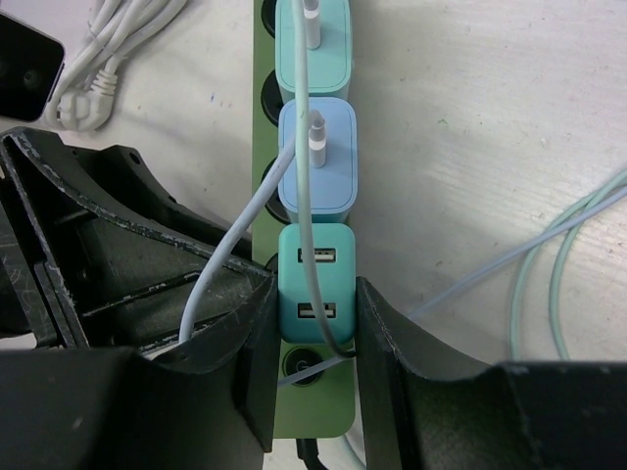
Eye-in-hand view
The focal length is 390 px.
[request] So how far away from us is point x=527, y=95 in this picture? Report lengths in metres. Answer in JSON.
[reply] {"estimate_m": 0.17}
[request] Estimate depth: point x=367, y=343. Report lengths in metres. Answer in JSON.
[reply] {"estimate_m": 0.08}
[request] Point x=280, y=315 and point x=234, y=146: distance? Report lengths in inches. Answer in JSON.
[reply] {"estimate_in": 7}
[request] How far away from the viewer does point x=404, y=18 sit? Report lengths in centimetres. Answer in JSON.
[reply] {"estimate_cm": 20}
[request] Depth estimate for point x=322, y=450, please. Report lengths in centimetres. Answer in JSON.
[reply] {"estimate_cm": 22}
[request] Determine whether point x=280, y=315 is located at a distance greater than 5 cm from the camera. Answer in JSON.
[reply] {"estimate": true}
